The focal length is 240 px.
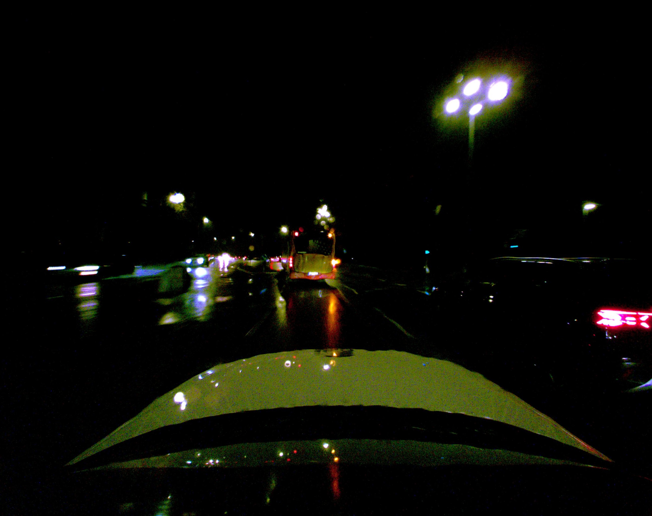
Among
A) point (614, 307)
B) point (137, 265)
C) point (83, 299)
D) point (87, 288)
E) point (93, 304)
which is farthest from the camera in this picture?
point (137, 265)

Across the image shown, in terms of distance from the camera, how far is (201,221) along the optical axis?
39092 millimetres

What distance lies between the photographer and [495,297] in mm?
3689

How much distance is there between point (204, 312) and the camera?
21.3ft

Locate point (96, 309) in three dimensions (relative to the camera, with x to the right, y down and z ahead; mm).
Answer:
(-6222, 1392, 6487)

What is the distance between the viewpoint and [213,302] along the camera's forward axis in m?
7.83

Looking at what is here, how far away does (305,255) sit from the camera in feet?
42.6

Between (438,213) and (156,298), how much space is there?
811 inches

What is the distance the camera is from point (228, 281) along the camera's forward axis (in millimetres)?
14338

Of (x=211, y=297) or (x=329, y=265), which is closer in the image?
(x=211, y=297)

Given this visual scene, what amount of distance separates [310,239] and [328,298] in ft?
10.8

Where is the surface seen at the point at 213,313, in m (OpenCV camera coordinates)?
(-3.16, 1.50, 6.58)

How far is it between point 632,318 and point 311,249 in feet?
37.8

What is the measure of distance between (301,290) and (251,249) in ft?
34.9

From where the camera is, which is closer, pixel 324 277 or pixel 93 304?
pixel 93 304

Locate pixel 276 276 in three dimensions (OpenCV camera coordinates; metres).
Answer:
(-4.26, 1.50, 19.19)

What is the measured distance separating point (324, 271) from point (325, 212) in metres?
27.4

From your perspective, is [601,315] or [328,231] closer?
[601,315]

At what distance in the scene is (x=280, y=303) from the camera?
8071 millimetres

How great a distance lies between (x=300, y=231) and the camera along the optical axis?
12.9 m

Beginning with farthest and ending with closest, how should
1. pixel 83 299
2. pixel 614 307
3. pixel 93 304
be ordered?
pixel 83 299
pixel 93 304
pixel 614 307

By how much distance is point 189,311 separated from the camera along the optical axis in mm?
6789

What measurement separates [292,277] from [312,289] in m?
1.27
